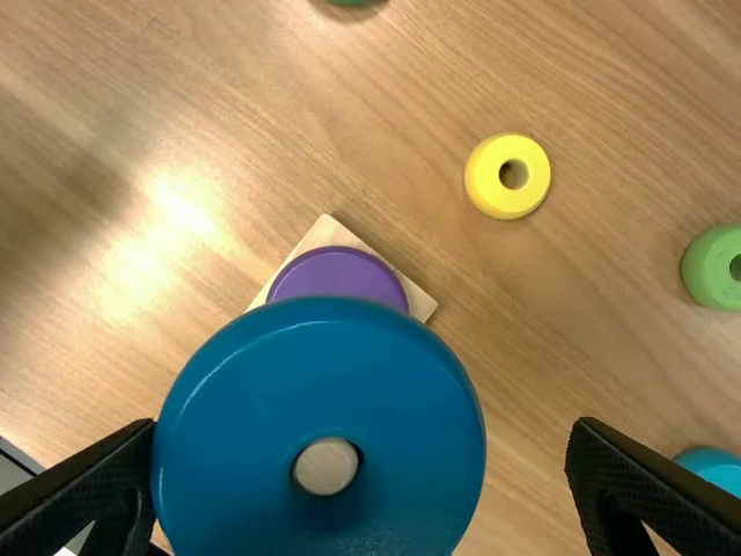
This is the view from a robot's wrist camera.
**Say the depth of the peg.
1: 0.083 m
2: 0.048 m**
1

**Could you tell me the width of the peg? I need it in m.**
0.012 m

